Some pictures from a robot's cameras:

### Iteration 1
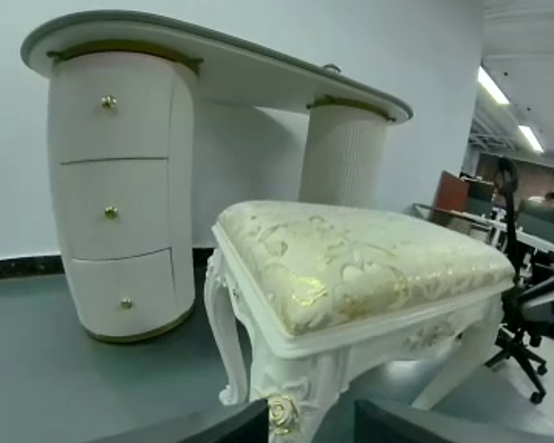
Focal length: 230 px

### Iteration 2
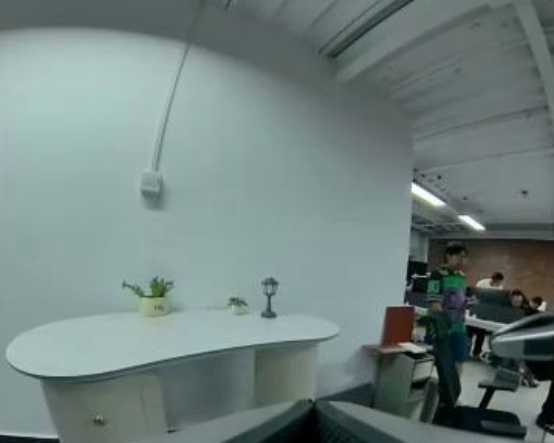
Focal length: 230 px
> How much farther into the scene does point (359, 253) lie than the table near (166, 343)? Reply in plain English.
The depth of point (359, 253) exceeds that of the table near (166, 343) by 108 cm.
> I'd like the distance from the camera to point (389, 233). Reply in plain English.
The estimated depth of point (389, 233) from the camera is 196 cm.
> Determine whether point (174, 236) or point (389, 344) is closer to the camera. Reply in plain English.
Checking point (174, 236) against point (389, 344), the one with less depth is point (174, 236).
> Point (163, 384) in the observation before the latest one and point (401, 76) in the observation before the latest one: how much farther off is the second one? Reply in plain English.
The range offset of point (401, 76) in the observation before the latest one beyond point (163, 384) in the observation before the latest one is 93 cm.
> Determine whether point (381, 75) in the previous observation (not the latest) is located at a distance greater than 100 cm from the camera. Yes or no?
Yes
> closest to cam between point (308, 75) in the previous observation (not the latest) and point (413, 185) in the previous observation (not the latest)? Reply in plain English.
Between point (308, 75) in the previous observation (not the latest) and point (413, 185) in the previous observation (not the latest), the lens is nearest to point (308, 75) in the previous observation (not the latest).
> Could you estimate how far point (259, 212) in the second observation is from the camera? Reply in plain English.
Point (259, 212) in the second observation sits 141 cm from the camera.
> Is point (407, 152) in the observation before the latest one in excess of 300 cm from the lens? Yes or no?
No
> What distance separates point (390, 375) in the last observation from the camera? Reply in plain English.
Measured from the camera, point (390, 375) in the last observation is 150 cm away.
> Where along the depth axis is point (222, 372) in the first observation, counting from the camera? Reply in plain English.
Point (222, 372) in the first observation lies at roughly 46 cm from the camera.
